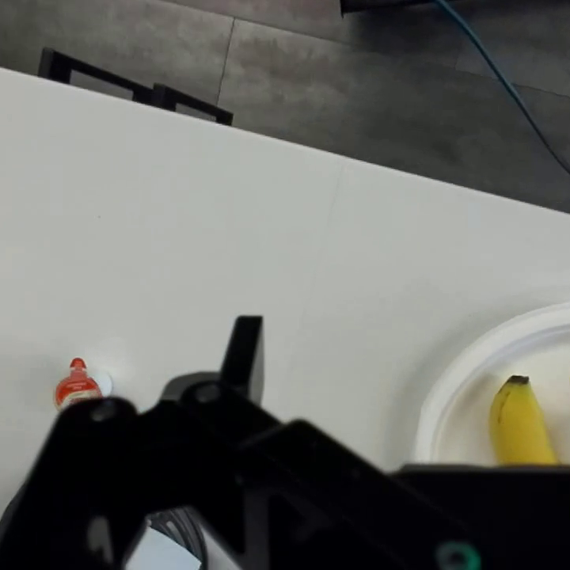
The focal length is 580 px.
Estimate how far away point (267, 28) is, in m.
1.206
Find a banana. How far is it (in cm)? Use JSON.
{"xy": [519, 436], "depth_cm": 36.7}
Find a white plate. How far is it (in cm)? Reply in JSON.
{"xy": [530, 347], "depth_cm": 37.4}
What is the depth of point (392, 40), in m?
1.171
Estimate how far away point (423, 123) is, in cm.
118.8
